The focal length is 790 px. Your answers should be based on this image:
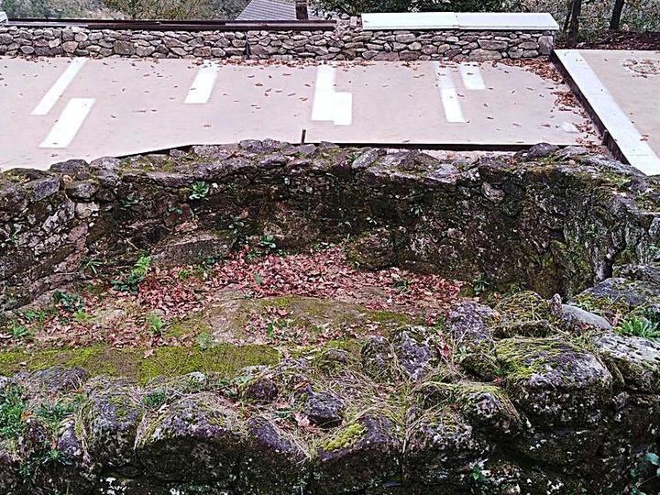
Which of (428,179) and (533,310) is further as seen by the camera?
(428,179)

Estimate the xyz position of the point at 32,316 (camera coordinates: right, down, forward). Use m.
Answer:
(-2.32, 0.54, 5.96)

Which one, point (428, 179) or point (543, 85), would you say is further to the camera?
point (543, 85)

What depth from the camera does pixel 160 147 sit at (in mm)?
9528

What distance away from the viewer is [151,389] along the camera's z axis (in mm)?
3450

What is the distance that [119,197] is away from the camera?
644cm

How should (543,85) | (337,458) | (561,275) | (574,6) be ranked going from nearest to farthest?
(337,458) → (561,275) → (543,85) → (574,6)

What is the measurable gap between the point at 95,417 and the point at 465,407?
150 cm

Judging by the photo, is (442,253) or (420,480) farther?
(442,253)

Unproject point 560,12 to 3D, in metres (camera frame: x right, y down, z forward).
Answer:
(6.43, -6.62, 22.97)

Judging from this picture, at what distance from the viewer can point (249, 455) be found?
3069mm

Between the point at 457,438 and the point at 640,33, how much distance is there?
13.6 meters

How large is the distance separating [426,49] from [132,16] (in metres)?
15.4

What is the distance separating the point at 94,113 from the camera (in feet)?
34.5

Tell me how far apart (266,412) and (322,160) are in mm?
3825

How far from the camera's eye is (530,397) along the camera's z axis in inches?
125

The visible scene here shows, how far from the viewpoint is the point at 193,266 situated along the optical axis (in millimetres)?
6746

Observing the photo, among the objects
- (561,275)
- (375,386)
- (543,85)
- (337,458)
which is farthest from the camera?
(543,85)

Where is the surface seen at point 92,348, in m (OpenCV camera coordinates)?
(-1.71, 0.73, 5.54)

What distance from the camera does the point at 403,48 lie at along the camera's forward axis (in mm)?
13028

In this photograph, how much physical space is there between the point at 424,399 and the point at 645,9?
19.9 metres

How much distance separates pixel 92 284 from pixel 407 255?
2689 millimetres

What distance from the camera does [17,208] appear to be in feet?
19.3
